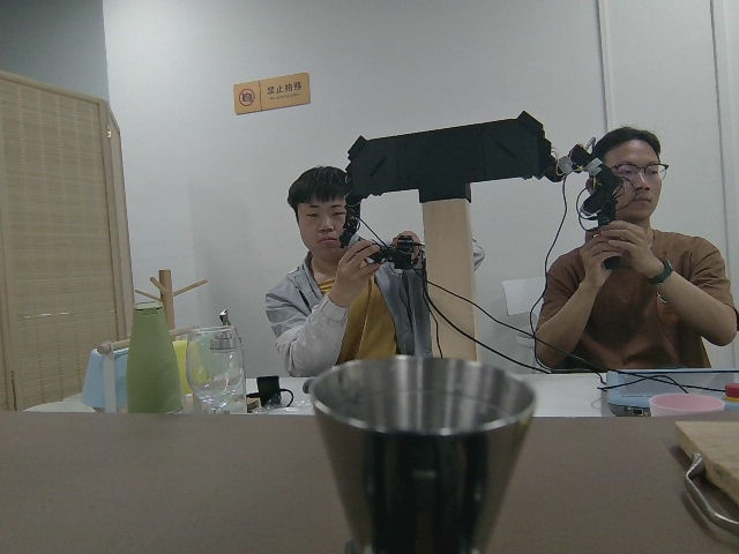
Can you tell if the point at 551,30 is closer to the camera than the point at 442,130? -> No
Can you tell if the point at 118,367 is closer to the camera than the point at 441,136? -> Yes
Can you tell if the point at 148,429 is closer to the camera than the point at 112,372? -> Yes
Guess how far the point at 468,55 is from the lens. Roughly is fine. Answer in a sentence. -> The camera is separated from the point at 468,55 by 2.35 m.
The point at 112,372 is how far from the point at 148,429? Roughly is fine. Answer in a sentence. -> A string stretched from the point at 148,429 to the point at 112,372 would measure 0.28 m.
